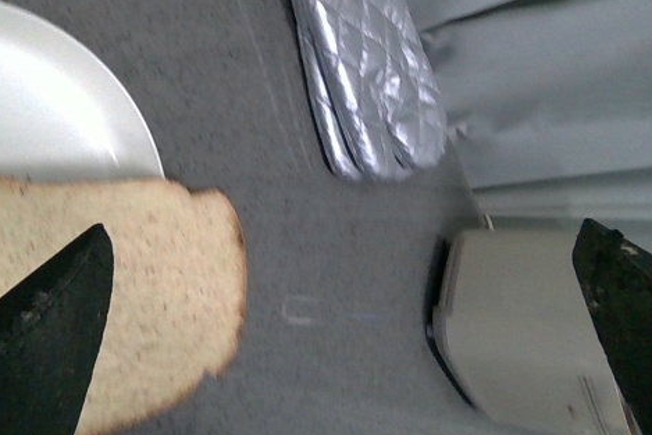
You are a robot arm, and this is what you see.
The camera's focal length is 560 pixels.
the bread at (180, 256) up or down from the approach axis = down
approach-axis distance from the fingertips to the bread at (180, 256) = 12.2 cm
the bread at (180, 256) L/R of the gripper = left
